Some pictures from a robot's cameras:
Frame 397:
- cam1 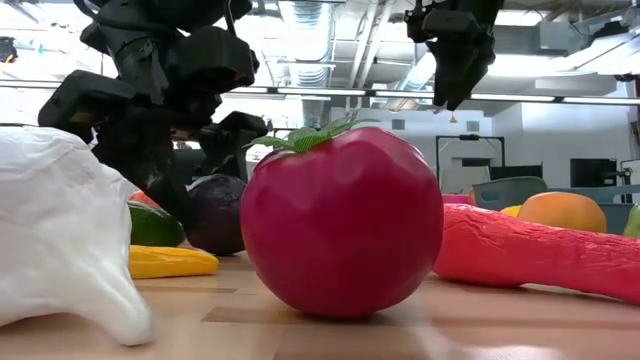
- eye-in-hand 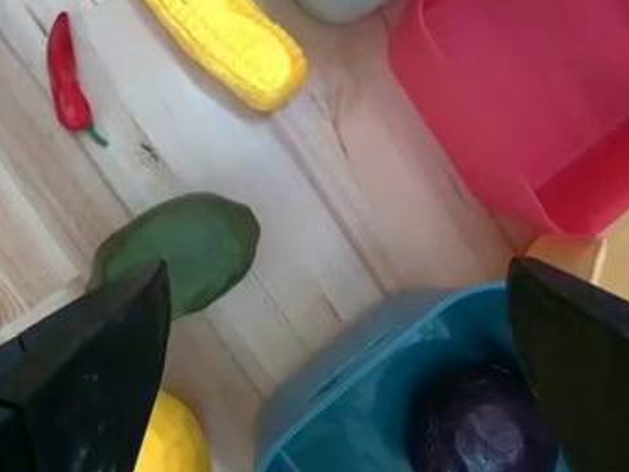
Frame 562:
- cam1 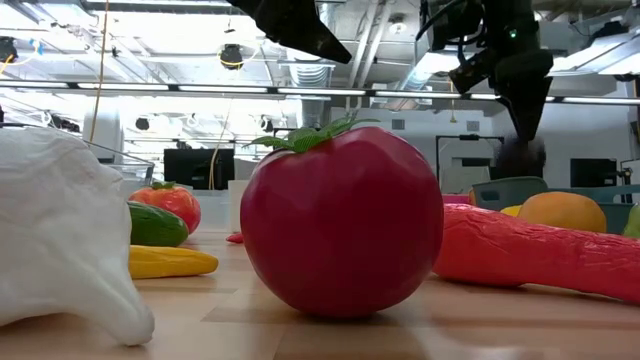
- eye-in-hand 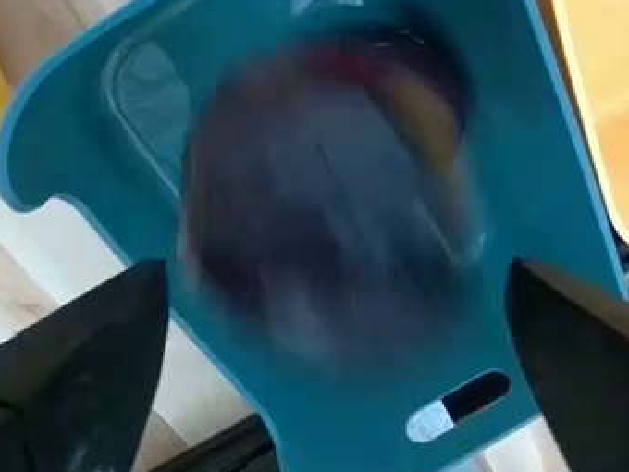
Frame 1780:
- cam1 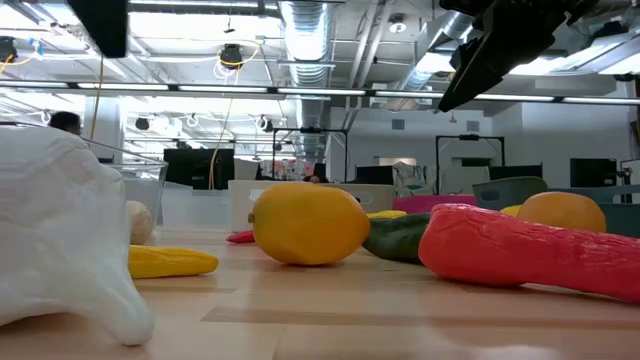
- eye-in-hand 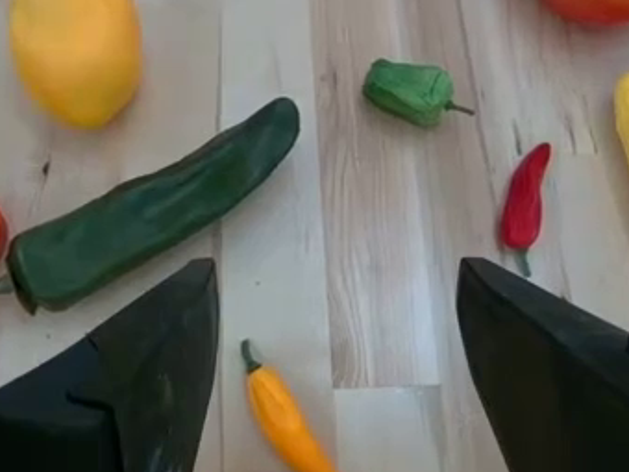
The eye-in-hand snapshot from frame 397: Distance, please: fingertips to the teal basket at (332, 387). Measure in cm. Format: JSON {"result_cm": 13.2}
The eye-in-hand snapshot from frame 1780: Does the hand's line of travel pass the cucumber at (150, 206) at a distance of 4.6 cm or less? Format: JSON {"result": false}
